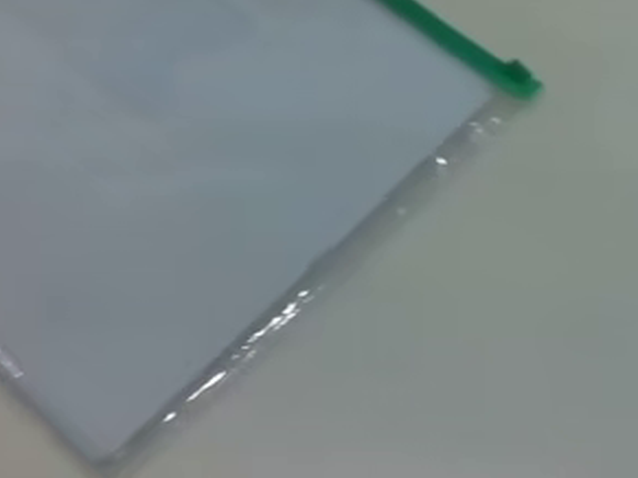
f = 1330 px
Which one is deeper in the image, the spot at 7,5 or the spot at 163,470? the spot at 7,5
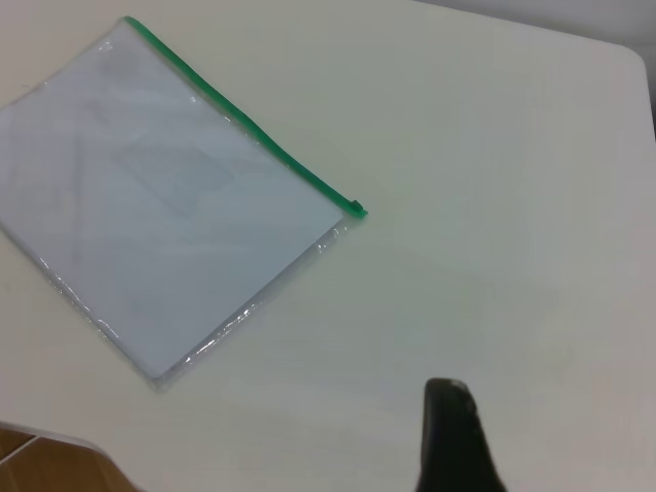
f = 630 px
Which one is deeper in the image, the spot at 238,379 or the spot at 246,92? the spot at 246,92
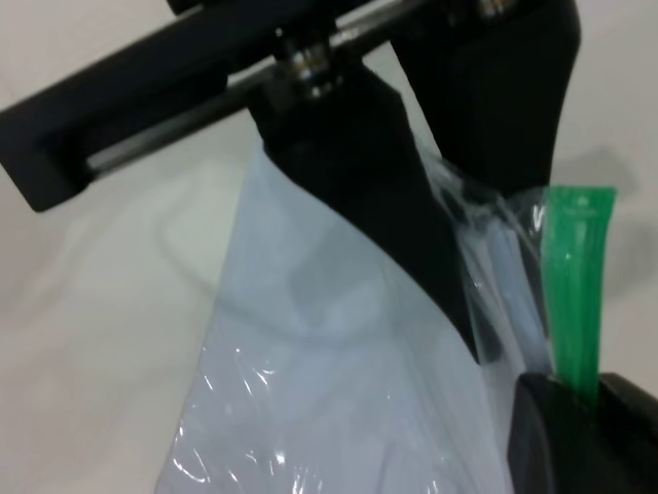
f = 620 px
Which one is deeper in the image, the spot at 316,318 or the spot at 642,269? the spot at 316,318
